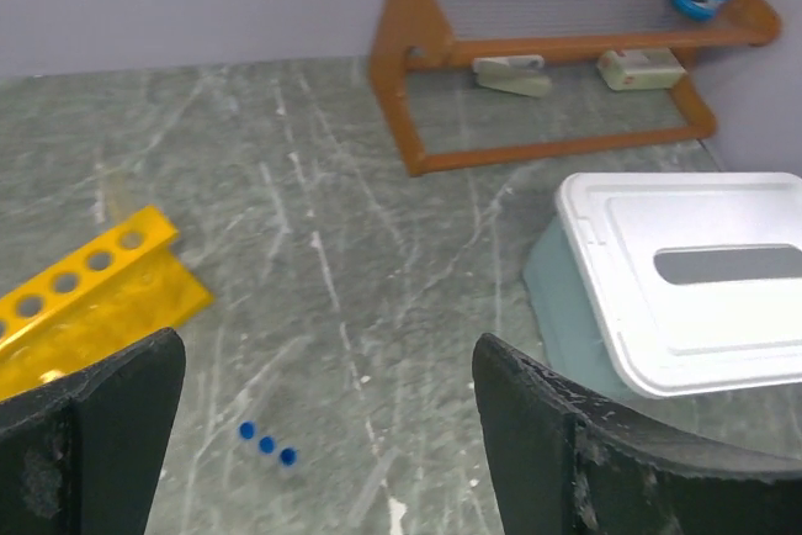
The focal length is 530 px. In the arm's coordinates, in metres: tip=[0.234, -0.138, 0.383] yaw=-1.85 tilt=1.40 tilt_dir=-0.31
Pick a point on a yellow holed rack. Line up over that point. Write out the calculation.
Yellow holed rack: pixel (52, 307)
Going straight down, the gripper lands at: (268, 495)
Offset right in the picture ≈ -0.188 m
Offset up in the picture ≈ 0.124 m
Picture right, in the arm's axes = (cos(yaw), sin(yaw)) = (cos(-1.85), sin(-1.85)) = (-0.276, -0.961)
Picture up, in the arm's axes = (-sin(yaw), cos(yaw)) = (0.961, -0.276)
Move = offset right × picture right + offset up × picture up = -0.188 × (-0.276, -0.961) + 0.124 × (0.961, -0.276) = (0.171, 0.146) m
Goal = tip + move = (0.234, -0.138) + (0.171, 0.146) = (0.405, 0.008) m
Distance to move = √(0.171² + 0.146²) = 0.225 m
Lined up already (within 0.02 m)? 0.225 ≥ 0.02, so no
